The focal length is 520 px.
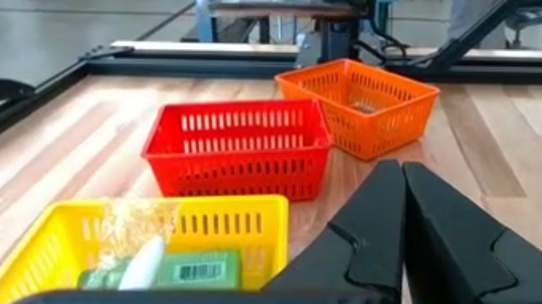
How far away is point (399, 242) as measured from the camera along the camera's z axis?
0.235ft

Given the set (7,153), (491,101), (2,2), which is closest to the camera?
(7,153)

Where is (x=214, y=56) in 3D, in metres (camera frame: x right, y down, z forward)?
(-0.094, -0.165, 0.898)

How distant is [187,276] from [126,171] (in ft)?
0.791

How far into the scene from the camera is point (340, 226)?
0.076m

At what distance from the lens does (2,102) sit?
0.708 metres

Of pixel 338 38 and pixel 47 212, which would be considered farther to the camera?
pixel 338 38

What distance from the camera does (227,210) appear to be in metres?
0.385

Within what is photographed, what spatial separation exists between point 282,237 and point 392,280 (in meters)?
0.283

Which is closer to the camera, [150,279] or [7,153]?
[150,279]

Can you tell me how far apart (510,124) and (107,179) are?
481 millimetres

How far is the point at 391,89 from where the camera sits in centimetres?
63.4

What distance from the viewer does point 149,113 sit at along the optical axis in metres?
0.721

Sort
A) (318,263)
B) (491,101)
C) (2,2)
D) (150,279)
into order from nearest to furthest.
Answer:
(318,263)
(150,279)
(491,101)
(2,2)

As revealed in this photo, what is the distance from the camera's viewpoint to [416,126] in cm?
58.1

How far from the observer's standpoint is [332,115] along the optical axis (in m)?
0.559

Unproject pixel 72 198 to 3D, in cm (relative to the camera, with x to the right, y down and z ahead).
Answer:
(-18.5, 4.2, 53.1)

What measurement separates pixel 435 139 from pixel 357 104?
13.2 centimetres

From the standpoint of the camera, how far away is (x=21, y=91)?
0.720 meters

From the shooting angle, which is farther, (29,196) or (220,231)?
(29,196)

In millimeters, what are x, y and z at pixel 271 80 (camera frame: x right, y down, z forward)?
(4, -116, 832)

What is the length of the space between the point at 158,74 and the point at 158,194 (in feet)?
1.257

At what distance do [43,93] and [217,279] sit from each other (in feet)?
1.698
